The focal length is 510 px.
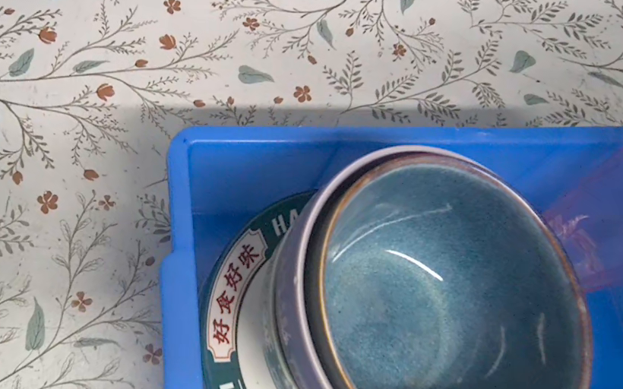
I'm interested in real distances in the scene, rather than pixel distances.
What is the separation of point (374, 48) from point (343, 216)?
28.9 cm

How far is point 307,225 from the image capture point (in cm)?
25.2

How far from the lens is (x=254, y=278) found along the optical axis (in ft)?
1.122

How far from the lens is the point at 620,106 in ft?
1.878

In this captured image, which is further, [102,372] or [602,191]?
[602,191]

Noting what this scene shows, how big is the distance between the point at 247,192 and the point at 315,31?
0.655ft

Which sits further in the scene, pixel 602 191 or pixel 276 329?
pixel 602 191

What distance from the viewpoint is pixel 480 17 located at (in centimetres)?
57.1

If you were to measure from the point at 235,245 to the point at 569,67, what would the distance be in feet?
1.284

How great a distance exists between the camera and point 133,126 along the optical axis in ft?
1.329

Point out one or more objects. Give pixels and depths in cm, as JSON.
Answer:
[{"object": "paler bowl", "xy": [300, 257], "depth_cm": 24.4}]

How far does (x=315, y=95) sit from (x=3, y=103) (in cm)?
26.7

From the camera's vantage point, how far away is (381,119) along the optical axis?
48.5 cm

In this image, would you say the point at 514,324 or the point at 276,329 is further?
the point at 514,324

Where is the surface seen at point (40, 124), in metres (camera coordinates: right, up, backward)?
(-0.217, 0.055, -0.379)

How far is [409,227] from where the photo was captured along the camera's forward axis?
12.51 inches

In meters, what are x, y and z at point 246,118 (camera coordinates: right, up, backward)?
(-0.058, 0.060, -0.444)

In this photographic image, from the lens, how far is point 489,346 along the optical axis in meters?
0.314
